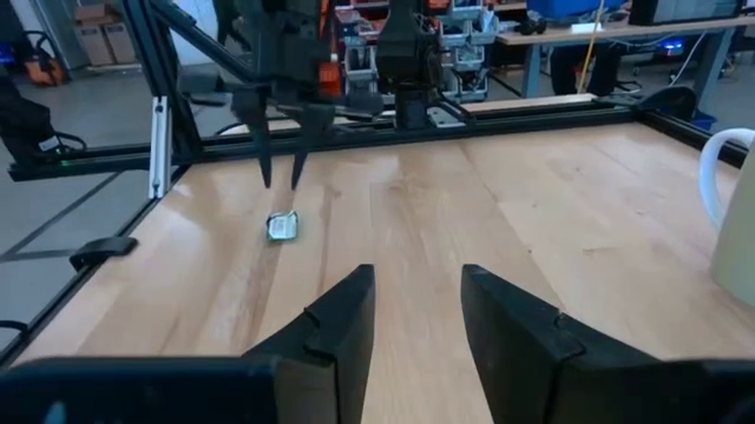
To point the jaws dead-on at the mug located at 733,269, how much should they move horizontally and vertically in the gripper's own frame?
25.2 centimeters to the right / 8.1 centimeters down

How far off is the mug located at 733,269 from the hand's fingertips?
~30.6 centimeters

